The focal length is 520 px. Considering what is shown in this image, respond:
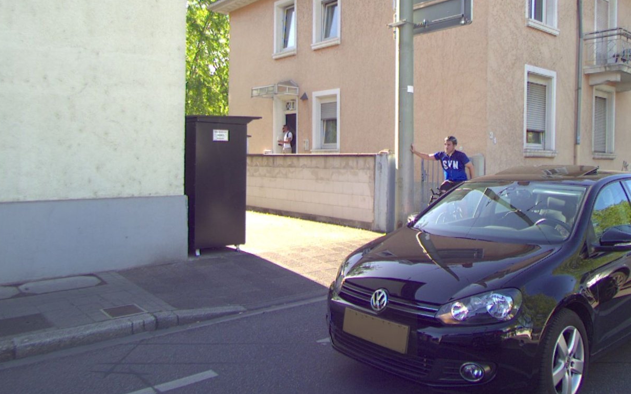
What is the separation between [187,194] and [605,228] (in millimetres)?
5051

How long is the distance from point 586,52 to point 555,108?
8.32 ft

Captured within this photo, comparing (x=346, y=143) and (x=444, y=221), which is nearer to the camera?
(x=444, y=221)

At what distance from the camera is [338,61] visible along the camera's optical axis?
15785 millimetres

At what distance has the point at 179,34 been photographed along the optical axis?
7.04 meters

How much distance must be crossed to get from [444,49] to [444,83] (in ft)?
2.68

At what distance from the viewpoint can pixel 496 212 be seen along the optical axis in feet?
17.8

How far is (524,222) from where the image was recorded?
522 centimetres

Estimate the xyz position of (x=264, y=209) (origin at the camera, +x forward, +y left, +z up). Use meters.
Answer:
(13.09, 1.29, -0.29)

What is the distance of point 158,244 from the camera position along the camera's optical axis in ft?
22.9

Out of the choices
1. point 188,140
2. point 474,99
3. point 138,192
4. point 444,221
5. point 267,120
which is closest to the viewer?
point 444,221

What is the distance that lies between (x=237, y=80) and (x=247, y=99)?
1.06m

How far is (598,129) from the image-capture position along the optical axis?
1634 cm

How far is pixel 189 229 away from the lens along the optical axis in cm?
732

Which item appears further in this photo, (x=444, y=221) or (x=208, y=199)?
(x=208, y=199)

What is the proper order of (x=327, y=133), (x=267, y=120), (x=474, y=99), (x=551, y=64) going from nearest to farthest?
(x=474, y=99) < (x=551, y=64) < (x=327, y=133) < (x=267, y=120)

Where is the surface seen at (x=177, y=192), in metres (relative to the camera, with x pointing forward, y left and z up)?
(7.17, 1.90, 0.06)

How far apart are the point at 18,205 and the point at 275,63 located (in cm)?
1341

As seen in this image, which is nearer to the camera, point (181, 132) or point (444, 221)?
point (444, 221)

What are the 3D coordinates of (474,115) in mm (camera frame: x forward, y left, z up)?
(12345, -3787, 1870)

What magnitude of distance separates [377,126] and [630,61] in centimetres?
740

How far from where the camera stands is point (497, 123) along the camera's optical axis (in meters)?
12.3

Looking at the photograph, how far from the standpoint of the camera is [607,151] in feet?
53.3
